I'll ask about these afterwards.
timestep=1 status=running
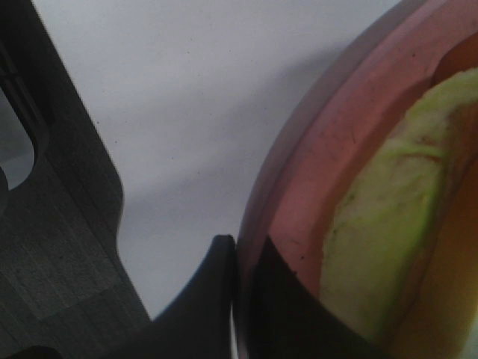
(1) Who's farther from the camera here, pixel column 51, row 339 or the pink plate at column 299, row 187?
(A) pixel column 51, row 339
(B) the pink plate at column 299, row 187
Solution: (A)
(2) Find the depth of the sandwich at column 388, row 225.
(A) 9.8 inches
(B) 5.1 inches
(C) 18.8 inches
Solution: (B)
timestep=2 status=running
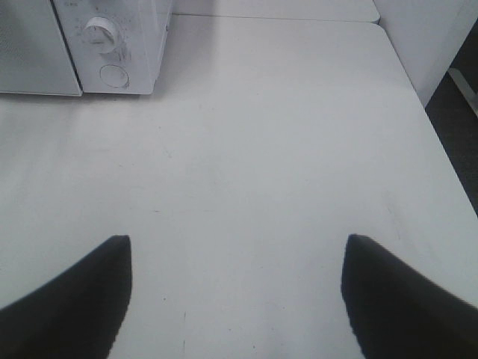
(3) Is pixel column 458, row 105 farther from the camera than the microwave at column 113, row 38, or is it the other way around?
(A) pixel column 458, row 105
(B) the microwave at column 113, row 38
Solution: (A)
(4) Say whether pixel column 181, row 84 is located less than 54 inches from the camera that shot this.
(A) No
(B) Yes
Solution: (B)
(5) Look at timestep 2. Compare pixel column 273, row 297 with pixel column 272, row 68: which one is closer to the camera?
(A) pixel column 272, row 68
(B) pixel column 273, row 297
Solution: (B)
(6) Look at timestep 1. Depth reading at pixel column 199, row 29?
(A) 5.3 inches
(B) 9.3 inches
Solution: (B)
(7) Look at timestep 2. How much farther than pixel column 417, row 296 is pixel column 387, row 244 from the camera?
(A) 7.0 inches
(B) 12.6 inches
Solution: (B)
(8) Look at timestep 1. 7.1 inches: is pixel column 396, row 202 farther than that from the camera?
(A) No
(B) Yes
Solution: (A)
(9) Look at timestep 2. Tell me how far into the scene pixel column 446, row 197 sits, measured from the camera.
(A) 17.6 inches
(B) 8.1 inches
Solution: (A)
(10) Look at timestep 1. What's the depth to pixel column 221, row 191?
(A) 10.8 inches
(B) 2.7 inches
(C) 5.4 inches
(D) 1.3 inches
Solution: (A)
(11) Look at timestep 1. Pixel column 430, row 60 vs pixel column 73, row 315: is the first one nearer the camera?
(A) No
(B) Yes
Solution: (B)
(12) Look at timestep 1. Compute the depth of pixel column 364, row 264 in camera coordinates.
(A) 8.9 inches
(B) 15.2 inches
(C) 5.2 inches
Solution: (C)
